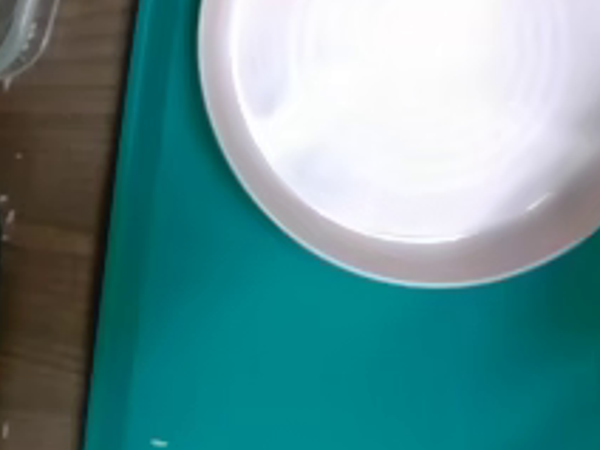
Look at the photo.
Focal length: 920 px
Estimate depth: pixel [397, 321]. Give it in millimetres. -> about 392 millimetres
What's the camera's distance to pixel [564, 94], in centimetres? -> about 38.7 centimetres
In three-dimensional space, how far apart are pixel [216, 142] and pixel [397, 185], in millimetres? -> about 75 millimetres
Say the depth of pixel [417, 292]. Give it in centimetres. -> about 39.2 centimetres
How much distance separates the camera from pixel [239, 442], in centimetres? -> about 38.7 centimetres
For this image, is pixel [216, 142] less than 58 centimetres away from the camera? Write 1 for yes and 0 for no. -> 1
